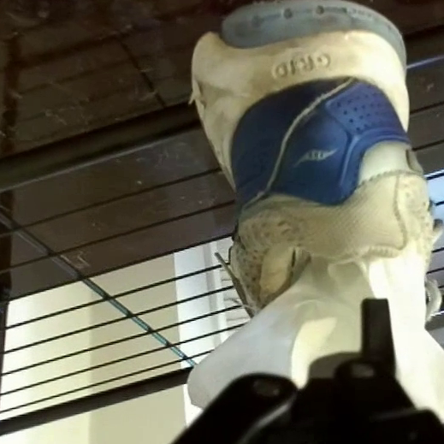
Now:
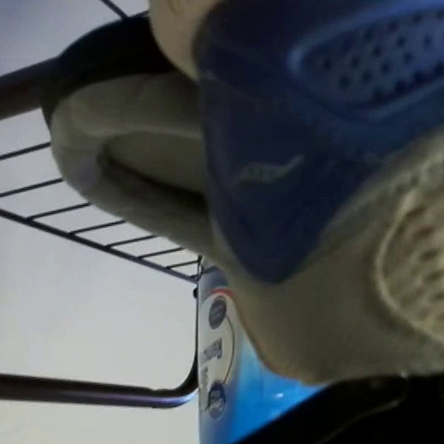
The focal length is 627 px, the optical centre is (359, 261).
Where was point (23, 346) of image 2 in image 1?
out of view
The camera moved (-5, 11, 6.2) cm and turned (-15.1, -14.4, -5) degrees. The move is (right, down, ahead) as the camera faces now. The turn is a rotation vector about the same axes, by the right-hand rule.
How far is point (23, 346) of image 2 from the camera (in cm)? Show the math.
In image 1: out of view, so can't triangulate
Estimated depth ≈ 75.2 cm
